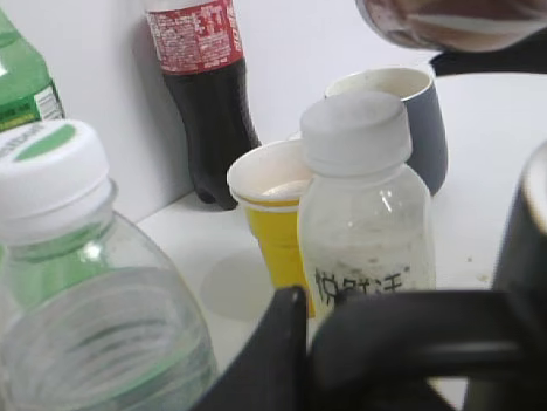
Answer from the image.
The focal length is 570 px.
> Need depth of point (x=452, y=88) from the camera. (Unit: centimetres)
59.1 centimetres
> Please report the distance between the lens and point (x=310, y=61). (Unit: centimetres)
57.1 centimetres
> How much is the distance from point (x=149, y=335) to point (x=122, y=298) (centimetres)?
1.3 centimetres
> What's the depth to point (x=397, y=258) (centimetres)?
19.8 centimetres
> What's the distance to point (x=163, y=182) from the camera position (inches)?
18.9 inches
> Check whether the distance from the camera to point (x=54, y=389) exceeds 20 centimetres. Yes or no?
No
